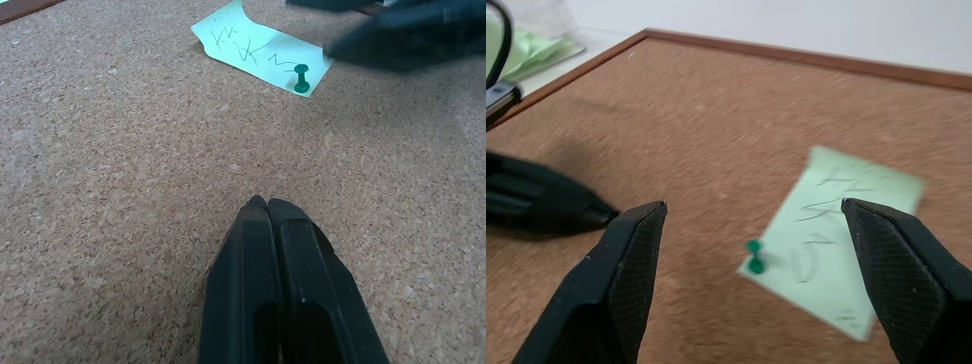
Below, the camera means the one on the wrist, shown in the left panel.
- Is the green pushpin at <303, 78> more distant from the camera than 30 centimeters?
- Nope
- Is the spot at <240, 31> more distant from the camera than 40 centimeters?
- Nope
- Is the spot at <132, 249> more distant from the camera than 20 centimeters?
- Nope
